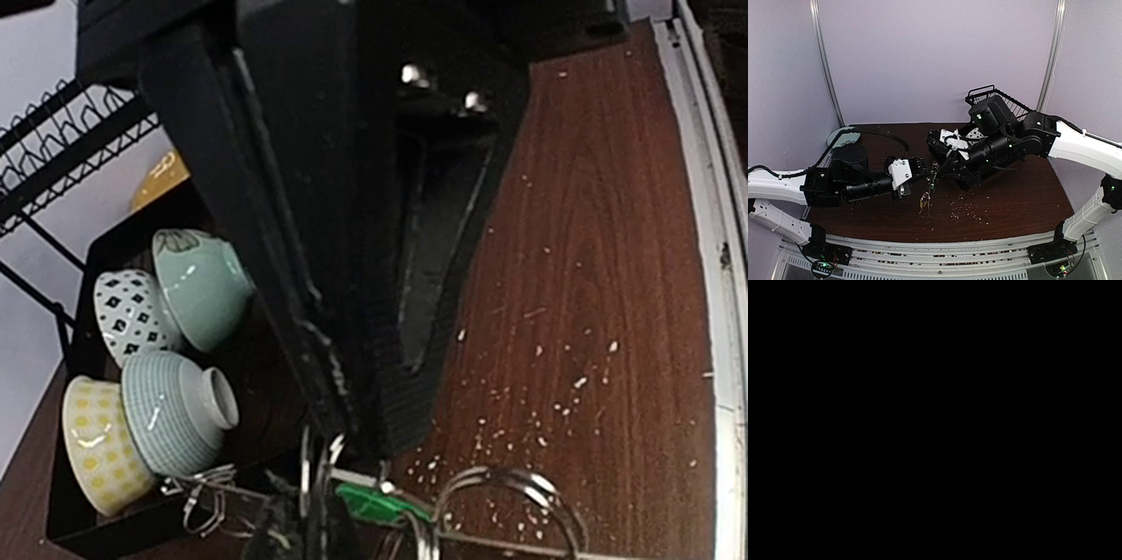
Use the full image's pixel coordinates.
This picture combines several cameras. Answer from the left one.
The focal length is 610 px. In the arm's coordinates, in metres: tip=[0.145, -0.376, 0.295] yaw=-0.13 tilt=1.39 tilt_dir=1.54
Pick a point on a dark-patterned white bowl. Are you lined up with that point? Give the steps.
Dark-patterned white bowl: at (131, 308)
Spot straight below the gripper: (305, 519)
Error right in the picture ≈ -0.272 m
Error up in the picture ≈ 0.313 m
Picture right, in the arm's axes = (cos(yaw), sin(yaw)) = (cos(-0.13), sin(-0.13)) = (0.992, -0.130)
Picture up, in the arm's axes = (-sin(yaw), cos(yaw)) = (0.130, 0.992)
Move = error right × picture right + error up × picture up = -0.272 × (0.992, -0.130) + 0.313 × (0.130, 0.992) = (-0.229, 0.346) m
Target = tip + move = (0.145, -0.376) + (-0.229, 0.346) = (-0.084, -0.030) m
Distance to move = √((-0.229)² + 0.346²) = 0.415 m
Lined up (within 0.02 m)? 0.415 ≥ 0.02, so no
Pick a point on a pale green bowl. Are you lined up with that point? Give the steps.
Pale green bowl: at (200, 284)
Spot straight below the gripper: (305, 519)
Error right in the picture ≈ -0.204 m
Error up in the picture ≈ 0.318 m
Picture right, in the arm's axes = (cos(yaw), sin(yaw)) = (cos(-0.13), sin(-0.13)) = (0.992, -0.130)
Picture up, in the arm's axes = (-sin(yaw), cos(yaw)) = (0.130, 0.992)
Move = error right × picture right + error up × picture up = -0.204 × (0.992, -0.130) + 0.318 × (0.130, 0.992) = (-0.161, 0.342) m
Target = tip + move = (0.145, -0.376) + (-0.161, 0.342) = (-0.016, -0.034) m
Distance to move = √((-0.161)² + 0.342²) = 0.378 m
Lined up (within 0.02 m)? 0.378 ≥ 0.02, so no
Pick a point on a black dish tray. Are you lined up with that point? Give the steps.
Black dish tray: at (66, 537)
Spot straight below the gripper: (305, 519)
Error right in the picture ≈ -0.332 m
Error up in the picture ≈ 0.123 m, ignoring height (the point only appears below the landing spot because of the viewpoint)
Picture right, in the arm's axes = (cos(yaw), sin(yaw)) = (cos(-0.13), sin(-0.13)) = (0.992, -0.130)
Picture up, in the arm's axes = (-sin(yaw), cos(yaw)) = (0.130, 0.992)
Move = error right × picture right + error up × picture up = -0.332 × (0.992, -0.130) + 0.123 × (0.130, 0.992) = (-0.313, 0.165) m
Target = tip + move = (0.145, -0.376) + (-0.313, 0.165) = (-0.168, -0.211) m
Distance to move = √((-0.313)² + 0.165²) = 0.354 m
Lined up (within 0.02 m)? 0.354 ≥ 0.02, so no
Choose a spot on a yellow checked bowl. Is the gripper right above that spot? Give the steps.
Yellow checked bowl: at (110, 444)
Spot straight below the gripper: (305, 519)
Error right in the picture ≈ -0.273 m
Error up in the picture ≈ 0.182 m
Picture right, in the arm's axes = (cos(yaw), sin(yaw)) = (cos(-0.13), sin(-0.13)) = (0.992, -0.130)
Picture up, in the arm's axes = (-sin(yaw), cos(yaw)) = (0.130, 0.992)
Move = error right × picture right + error up × picture up = -0.273 × (0.992, -0.130) + 0.182 × (0.130, 0.992) = (-0.247, 0.216) m
Target = tip + move = (0.145, -0.376) + (-0.247, 0.216) = (-0.102, -0.160) m
Distance to move = √((-0.247)² + 0.216²) = 0.328 m
Lined up (within 0.02 m)? 0.328 ≥ 0.02, so no
